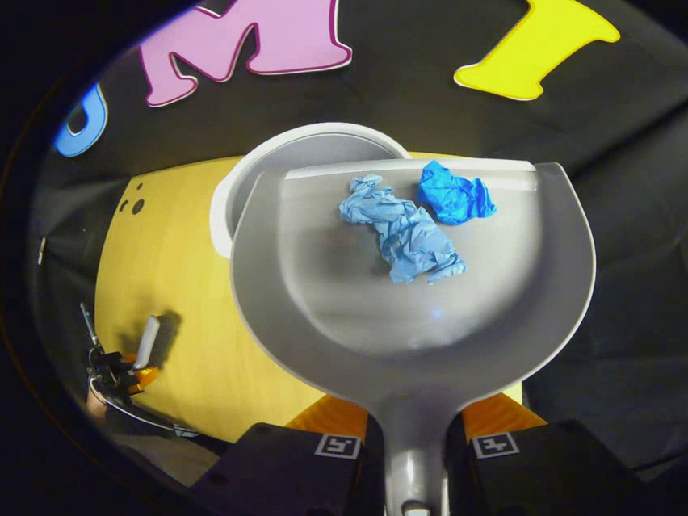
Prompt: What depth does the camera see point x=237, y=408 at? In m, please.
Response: ~0.350 m

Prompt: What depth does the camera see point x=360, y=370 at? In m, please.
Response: ~0.128 m

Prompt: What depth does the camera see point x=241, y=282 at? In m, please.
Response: ~0.139 m

